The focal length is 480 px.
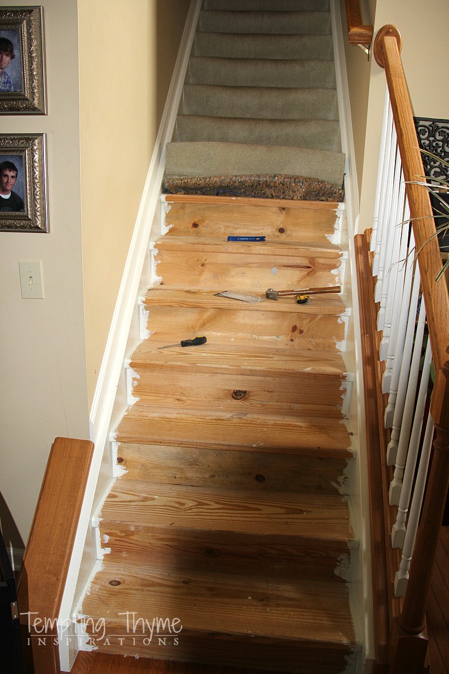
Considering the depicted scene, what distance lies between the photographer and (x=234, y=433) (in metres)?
1.71

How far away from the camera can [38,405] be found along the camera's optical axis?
153 centimetres

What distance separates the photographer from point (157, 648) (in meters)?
1.44

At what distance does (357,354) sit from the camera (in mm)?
1813

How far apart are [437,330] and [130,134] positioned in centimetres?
138

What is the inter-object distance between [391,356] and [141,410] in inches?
37.3

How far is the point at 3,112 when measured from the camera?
4.29ft

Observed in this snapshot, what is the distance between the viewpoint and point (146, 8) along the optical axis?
6.67ft

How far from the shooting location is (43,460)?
158 cm

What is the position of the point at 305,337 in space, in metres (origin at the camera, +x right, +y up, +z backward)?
(0.34, 0.00, -2.03)

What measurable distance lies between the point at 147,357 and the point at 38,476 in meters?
0.57

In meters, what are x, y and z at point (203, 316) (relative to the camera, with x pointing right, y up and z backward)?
(-0.09, 0.08, -2.05)

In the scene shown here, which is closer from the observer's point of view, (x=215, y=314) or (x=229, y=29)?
(x=215, y=314)

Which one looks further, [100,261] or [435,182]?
[435,182]

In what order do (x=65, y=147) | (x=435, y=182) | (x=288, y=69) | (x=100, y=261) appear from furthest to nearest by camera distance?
(x=288, y=69), (x=435, y=182), (x=100, y=261), (x=65, y=147)

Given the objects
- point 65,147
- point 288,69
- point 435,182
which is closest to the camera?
point 65,147

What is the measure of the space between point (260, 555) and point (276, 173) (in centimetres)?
174

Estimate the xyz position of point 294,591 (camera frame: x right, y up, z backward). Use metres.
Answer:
(0.22, -0.81, -1.53)

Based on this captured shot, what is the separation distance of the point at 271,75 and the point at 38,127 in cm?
212

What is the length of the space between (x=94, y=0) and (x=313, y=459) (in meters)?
1.57

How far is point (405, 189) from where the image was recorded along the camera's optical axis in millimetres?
1356

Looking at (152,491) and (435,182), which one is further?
(435,182)

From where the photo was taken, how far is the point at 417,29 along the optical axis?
1.93 metres
